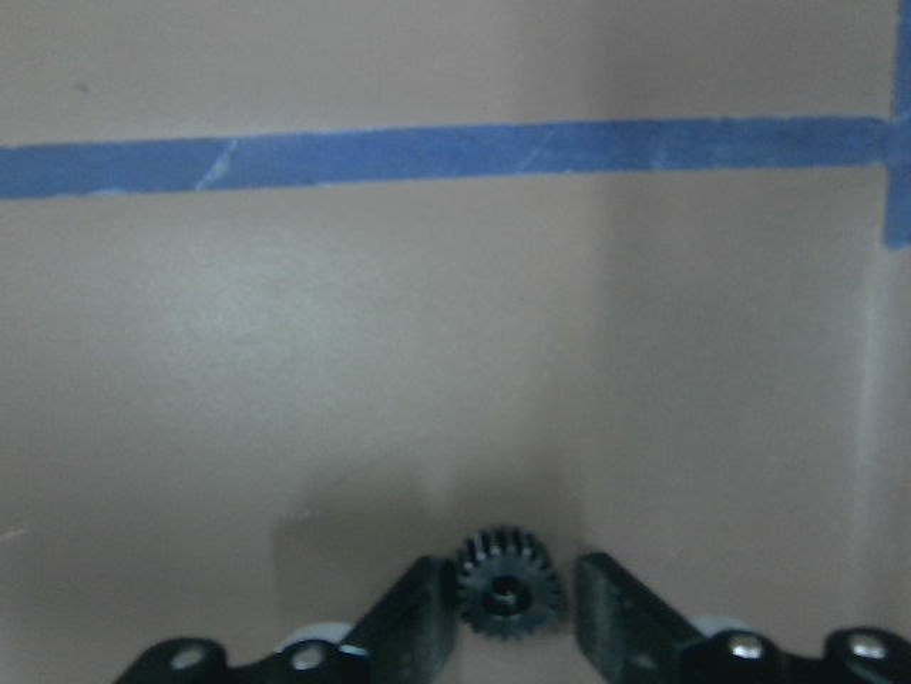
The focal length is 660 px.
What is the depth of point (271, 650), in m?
0.148
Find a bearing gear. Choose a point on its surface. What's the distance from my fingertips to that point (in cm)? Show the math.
Where the fingertips would meet: pixel (510, 581), depth ≈ 16.0 cm
Bearing gear: pixel (510, 594), depth ≈ 13.0 cm
Ahead = object depth - fingertip depth = 13.0 - 16.0 = -3.0 cm
Right of the fingertips ≈ -0.2 cm
Down from the fingertips ≈ -0.8 cm
Distance = sqrt(ahead^2 + right^2 + down^2) = sqrt((-3.0)^2 + (-0.2)^2 + (-0.8)^2) = 3.1 cm
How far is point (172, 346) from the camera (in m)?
0.135
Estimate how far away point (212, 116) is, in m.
0.128
